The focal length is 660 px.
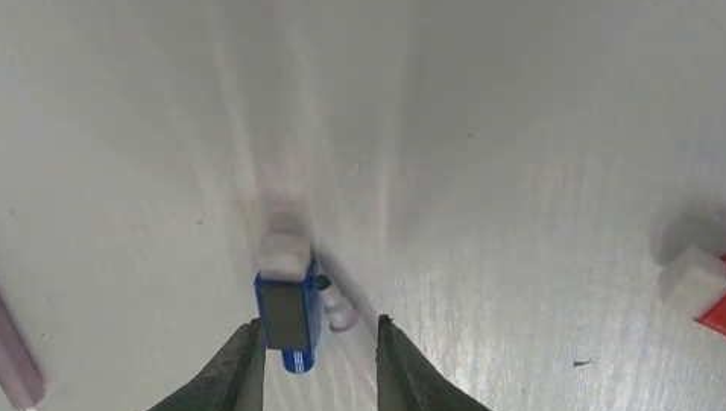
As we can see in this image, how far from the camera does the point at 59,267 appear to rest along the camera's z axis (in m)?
0.179

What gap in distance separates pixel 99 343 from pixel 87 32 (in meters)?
0.099

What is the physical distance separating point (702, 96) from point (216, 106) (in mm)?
97

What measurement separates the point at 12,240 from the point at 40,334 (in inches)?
1.45

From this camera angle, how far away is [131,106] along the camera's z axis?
14.7cm

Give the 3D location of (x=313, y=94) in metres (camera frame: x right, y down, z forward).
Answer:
(-0.011, -0.023, 0.139)

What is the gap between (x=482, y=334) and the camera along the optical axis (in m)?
0.167

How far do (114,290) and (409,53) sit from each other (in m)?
0.108

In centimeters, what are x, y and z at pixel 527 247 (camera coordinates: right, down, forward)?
(3.7, 1.0, 15.1)

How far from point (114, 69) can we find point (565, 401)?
0.461 feet

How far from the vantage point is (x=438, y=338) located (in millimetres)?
171

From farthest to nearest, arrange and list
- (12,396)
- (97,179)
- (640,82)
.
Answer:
1. (12,396)
2. (97,179)
3. (640,82)

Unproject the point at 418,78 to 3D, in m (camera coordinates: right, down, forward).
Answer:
(0.011, -0.025, 0.134)

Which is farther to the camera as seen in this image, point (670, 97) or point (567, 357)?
point (567, 357)

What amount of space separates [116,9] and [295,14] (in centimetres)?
3.8

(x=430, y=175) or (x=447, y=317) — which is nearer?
(x=430, y=175)

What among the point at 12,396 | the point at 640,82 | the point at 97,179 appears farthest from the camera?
the point at 12,396

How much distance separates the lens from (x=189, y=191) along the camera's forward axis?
0.158m

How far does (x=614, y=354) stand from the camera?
0.537 ft

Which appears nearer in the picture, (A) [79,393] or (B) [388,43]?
(B) [388,43]

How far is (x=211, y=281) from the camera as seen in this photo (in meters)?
0.173

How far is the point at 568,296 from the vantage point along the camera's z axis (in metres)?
0.157

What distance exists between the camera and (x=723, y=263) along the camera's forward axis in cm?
14.1
